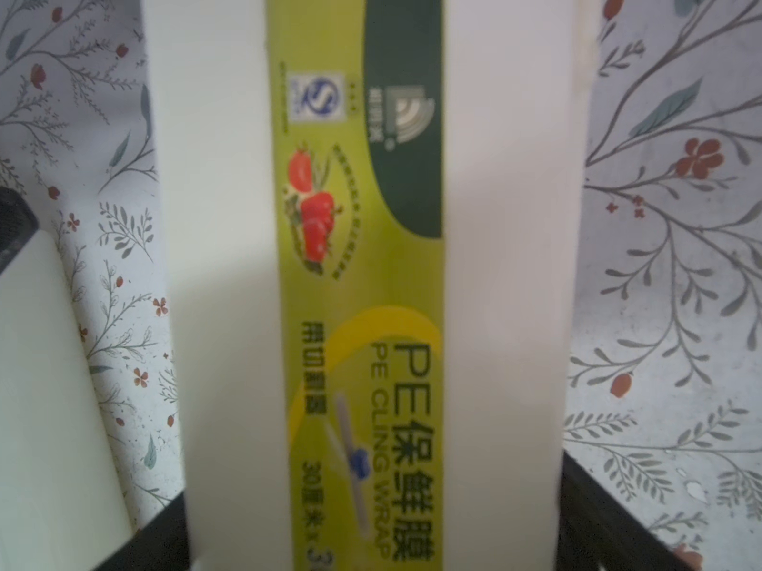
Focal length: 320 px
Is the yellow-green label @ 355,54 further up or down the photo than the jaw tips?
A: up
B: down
A: up
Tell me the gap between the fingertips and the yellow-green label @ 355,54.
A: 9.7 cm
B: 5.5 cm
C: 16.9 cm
A: 9.7 cm
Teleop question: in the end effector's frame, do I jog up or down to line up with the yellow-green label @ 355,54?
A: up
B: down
A: up
